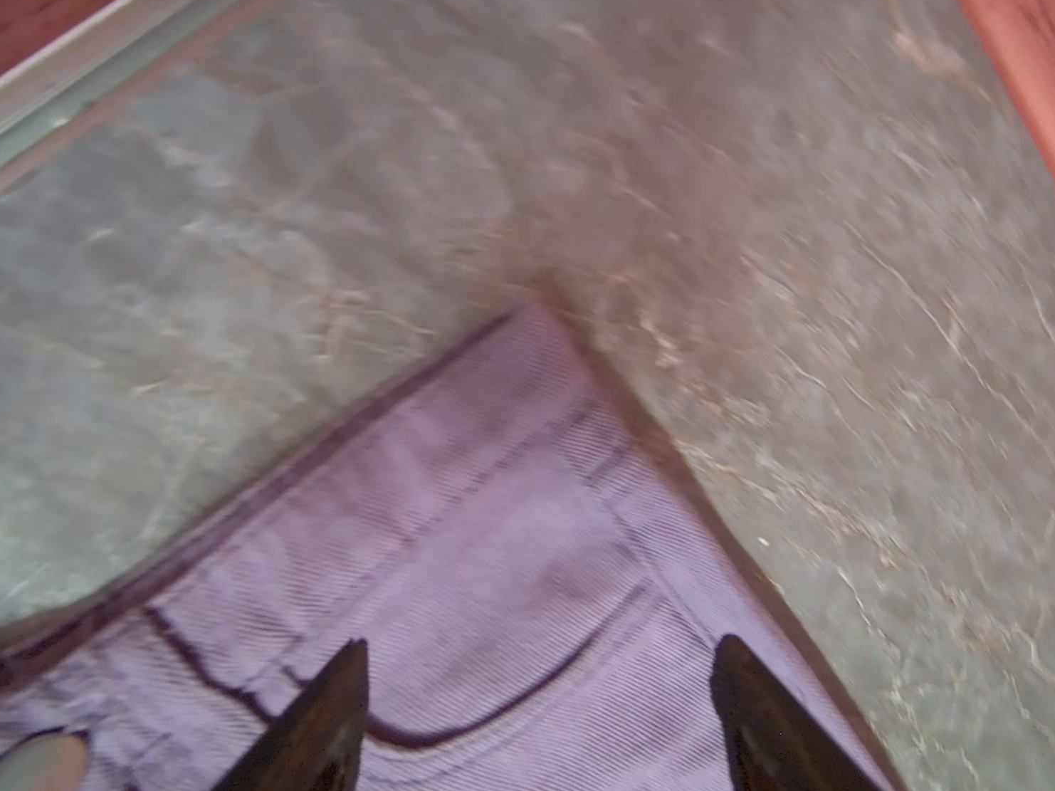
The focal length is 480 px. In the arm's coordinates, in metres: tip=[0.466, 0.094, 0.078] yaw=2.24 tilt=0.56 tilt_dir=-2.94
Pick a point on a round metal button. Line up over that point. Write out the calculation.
Round metal button: pixel (33, 774)
Going straight down, the gripper lands at: (490, 560)
Error right in the picture ≈ -0.122 m
Error up in the picture ≈ -0.043 m
Picture right, in the arm's axes = (cos(yaw), sin(yaw)) = (cos(2.24), sin(2.24)) = (-0.620, 0.784)
Picture up, in the arm's axes = (-sin(yaw), cos(yaw)) = (-0.784, -0.620)
Move = error right × picture right + error up × picture up = -0.122 × (-0.620, 0.784) + (-0.043) × (-0.784, -0.620) = (0.109, -0.069) m
New position = tip + move = (0.466, 0.094) + (0.109, -0.069) = (0.575, 0.025) m
Length of the move = √(0.109² + (-0.069)²) = 0.129 m
Already lined up (within 0.02 m)? 0.129 ≥ 0.02, so no
